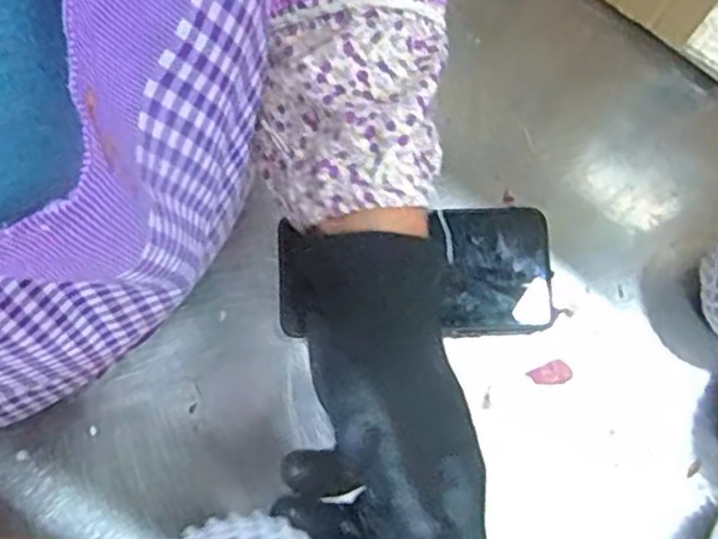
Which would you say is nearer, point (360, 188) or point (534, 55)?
point (360, 188)

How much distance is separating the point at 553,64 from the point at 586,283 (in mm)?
151

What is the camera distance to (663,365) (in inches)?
19.54

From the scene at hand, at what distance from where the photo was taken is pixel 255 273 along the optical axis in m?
0.49

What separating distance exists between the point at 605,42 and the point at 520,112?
85mm

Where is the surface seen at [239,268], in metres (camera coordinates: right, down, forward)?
(-0.073, 0.000, 0.494)

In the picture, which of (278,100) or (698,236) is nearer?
(278,100)

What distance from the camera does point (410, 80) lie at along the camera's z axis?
1.015ft

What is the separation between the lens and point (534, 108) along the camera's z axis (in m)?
0.53

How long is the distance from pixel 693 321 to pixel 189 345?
1.038 ft

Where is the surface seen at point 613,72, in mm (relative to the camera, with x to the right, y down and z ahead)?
(174, -134, 548)

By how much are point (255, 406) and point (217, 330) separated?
52 millimetres

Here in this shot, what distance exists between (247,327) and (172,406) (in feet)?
0.21

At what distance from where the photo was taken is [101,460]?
46.8cm

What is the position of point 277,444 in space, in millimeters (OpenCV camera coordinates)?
(-49, 105, 473)

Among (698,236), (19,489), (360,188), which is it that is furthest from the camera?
(698,236)

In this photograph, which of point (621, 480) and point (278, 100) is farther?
point (621, 480)

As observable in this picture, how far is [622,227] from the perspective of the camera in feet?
1.70

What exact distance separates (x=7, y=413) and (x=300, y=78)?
0.811 feet

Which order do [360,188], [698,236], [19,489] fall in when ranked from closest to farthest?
[360,188] < [19,489] < [698,236]

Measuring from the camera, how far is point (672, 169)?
1.757ft

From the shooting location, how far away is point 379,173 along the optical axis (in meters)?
0.29

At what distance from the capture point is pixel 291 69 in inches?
11.92
